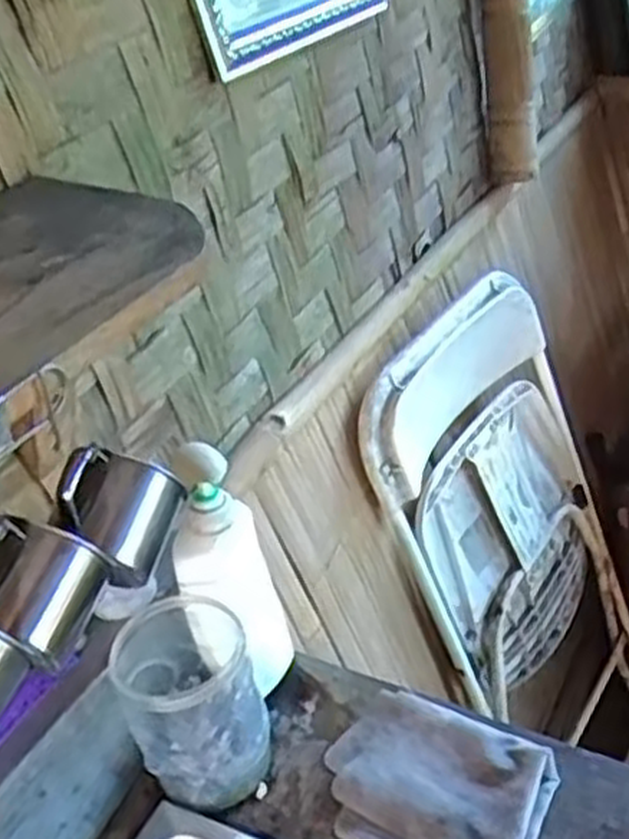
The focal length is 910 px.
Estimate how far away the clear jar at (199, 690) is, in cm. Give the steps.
Opposite edges: (157, 599), (226, 809)
Physical size ≈ 17.5 cm
Apparent size = √((226 − 157)² + (809 − 599)²) = 221 px
Distance from the camera = focal length × physical size ÷ apparent size = 910 × 17.5 ÷ 221 = 72.1 cm
